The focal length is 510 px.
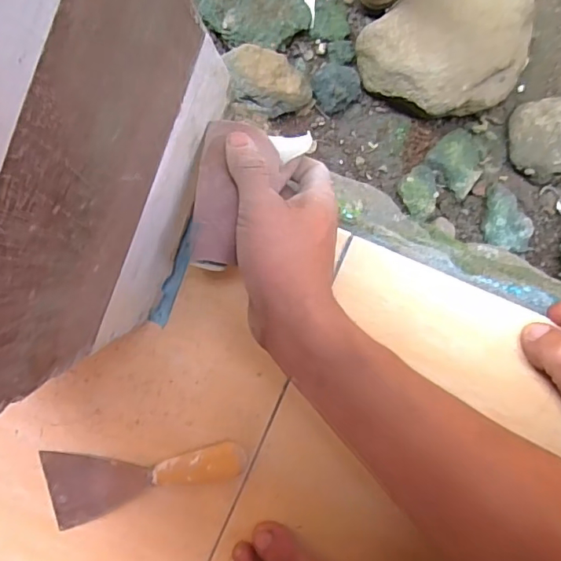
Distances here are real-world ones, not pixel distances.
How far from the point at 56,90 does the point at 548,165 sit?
770 millimetres

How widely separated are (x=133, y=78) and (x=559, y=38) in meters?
0.849

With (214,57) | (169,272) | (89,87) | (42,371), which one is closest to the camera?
(89,87)

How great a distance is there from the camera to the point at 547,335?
0.373m

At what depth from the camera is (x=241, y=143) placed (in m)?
0.316

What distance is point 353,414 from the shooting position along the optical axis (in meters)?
0.278

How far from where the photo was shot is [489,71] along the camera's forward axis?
0.734m

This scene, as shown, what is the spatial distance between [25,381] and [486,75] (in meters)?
0.743

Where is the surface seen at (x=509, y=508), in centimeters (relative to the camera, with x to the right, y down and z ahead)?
(10.8, 10.8, 24.0)

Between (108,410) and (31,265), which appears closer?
(31,265)

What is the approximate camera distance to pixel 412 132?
0.804 metres

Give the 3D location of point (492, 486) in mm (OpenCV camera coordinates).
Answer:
(101, 99, 243)

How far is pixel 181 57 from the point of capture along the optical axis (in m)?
0.243

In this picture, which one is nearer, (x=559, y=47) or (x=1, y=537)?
(x=1, y=537)

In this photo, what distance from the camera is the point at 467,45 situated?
718 mm

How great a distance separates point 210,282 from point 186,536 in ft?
0.721

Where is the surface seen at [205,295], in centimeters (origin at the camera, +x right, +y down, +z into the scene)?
(-6.0, 1.2, 40.7)

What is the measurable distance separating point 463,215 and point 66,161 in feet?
2.402

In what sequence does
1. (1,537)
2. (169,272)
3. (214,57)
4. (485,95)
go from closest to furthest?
(214,57) → (169,272) → (1,537) → (485,95)

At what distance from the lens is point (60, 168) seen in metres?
0.171

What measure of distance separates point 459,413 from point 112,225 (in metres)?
0.197

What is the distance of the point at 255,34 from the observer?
29.47 inches

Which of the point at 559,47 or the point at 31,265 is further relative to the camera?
the point at 559,47
